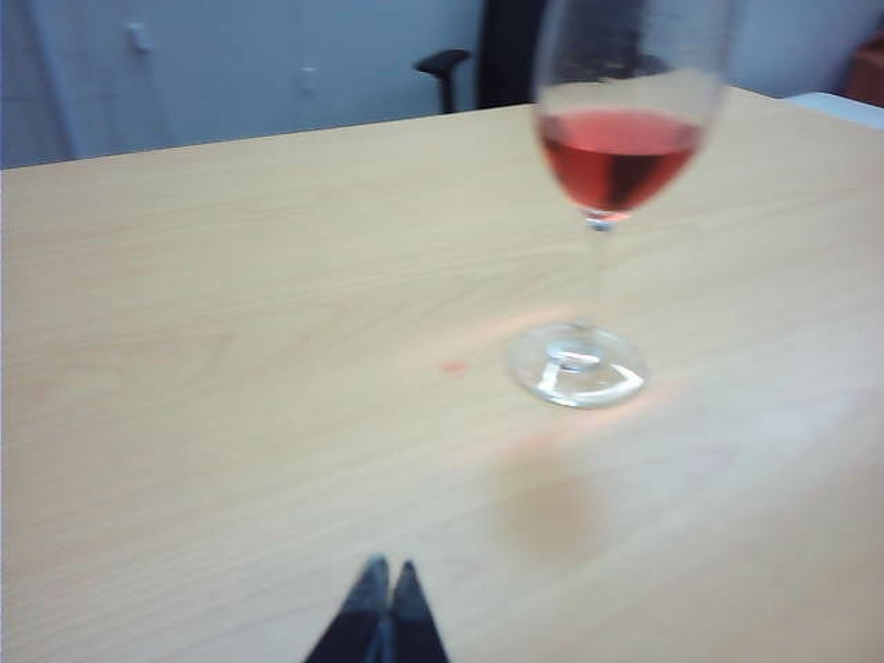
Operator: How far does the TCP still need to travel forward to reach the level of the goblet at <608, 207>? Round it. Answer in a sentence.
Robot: The along-axis distance from the fingertips to the goblet at <608, 207> works out to 20 cm.
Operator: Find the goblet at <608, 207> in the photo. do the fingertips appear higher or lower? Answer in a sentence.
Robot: The fingertips are lower in the photo.
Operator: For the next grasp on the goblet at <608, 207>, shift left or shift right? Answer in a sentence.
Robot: In this image, the goblet at <608, 207> sits on the gripper's right.
